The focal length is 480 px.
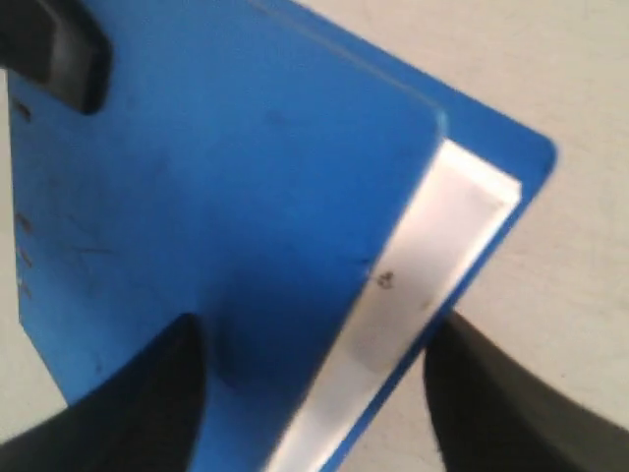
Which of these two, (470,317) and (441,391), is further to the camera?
(470,317)

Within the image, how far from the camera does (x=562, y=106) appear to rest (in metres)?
0.161

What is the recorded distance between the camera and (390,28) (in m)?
0.205

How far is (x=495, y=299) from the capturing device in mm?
155

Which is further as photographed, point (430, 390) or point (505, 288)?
point (505, 288)

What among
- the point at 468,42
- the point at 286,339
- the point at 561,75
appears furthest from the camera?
the point at 468,42

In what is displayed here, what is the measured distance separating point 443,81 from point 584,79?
4.7cm

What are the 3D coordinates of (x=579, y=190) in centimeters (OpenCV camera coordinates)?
(8.3, -0.8, 15.1)

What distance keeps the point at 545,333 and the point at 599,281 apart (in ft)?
0.070

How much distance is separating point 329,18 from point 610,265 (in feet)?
0.509

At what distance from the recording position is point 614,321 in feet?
0.450

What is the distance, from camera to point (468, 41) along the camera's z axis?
0.185 meters

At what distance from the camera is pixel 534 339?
0.147 m

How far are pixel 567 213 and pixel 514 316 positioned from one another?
3.6 cm

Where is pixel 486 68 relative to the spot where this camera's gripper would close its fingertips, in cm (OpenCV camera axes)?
(6.4, -8.6, 5.8)

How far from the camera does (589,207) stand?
5.85 inches

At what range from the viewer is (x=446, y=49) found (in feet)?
0.620

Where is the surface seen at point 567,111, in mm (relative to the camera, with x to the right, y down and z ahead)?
(83, -34, 160)

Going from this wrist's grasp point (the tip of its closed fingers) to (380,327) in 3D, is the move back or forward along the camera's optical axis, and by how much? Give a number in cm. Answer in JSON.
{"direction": "back", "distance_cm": 2.2}

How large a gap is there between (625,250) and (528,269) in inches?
1.04

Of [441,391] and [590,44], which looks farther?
[590,44]

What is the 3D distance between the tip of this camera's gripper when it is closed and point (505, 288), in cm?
7.1

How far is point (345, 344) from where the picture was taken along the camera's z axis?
100 mm

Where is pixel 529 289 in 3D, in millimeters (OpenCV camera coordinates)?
(67, 23, 151)

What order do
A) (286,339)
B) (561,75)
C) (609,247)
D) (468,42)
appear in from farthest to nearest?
(468,42), (561,75), (609,247), (286,339)
